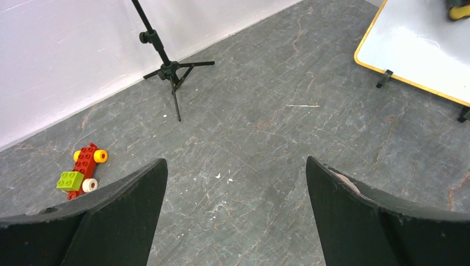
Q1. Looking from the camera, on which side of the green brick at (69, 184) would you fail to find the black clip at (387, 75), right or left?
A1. left

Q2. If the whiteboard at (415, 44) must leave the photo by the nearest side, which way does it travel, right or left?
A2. right

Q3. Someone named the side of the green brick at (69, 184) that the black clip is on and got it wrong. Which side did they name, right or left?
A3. left

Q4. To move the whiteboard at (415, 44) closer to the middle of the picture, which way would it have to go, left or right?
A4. left

